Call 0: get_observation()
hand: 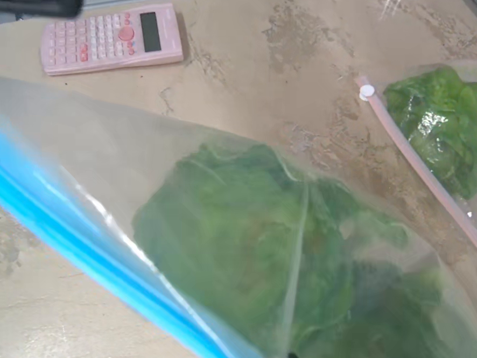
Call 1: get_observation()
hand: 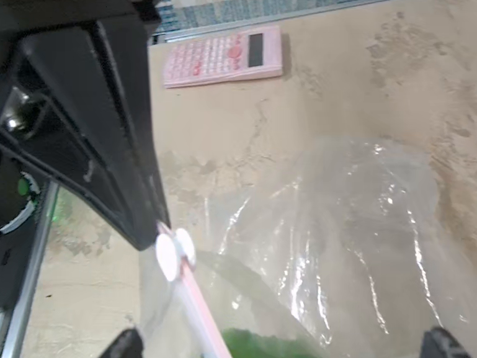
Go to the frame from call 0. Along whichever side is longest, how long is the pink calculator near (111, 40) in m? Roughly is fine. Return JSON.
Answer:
{"answer_m": 0.16}
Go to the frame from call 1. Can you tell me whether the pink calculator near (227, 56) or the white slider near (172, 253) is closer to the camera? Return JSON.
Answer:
{"answer": "white slider"}
